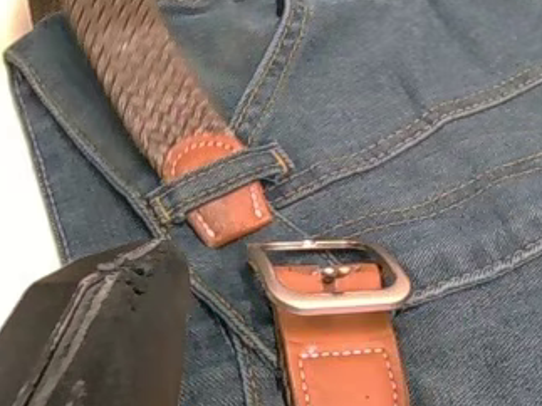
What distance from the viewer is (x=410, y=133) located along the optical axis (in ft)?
0.854

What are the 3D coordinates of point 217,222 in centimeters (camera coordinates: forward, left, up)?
(22.6, 1.7, -0.7)

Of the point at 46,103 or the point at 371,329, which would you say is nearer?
the point at 371,329

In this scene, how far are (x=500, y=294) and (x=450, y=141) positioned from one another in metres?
0.075

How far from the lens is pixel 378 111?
0.891 ft

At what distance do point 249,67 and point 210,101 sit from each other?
0.030 meters

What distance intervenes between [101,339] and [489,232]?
17.5cm

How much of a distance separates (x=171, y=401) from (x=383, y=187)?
0.161 metres

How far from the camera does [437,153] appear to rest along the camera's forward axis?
0.251 meters

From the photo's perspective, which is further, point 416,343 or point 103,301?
point 416,343

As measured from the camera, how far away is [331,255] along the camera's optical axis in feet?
0.685

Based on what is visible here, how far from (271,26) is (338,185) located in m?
0.111

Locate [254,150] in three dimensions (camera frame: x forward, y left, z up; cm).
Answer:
(24.6, 0.5, 1.9)

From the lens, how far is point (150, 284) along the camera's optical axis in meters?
0.087

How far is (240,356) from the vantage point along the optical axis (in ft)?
0.621

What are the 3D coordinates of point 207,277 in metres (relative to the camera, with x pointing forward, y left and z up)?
(0.212, 0.020, -0.024)

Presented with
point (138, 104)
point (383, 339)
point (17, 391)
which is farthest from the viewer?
point (138, 104)

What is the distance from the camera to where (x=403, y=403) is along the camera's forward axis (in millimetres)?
170

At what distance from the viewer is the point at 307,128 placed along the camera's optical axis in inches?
10.38

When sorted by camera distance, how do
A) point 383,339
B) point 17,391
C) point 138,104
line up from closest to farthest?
1. point 17,391
2. point 383,339
3. point 138,104

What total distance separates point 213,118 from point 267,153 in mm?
24

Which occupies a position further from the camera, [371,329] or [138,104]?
[138,104]

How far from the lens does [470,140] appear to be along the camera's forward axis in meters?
0.256
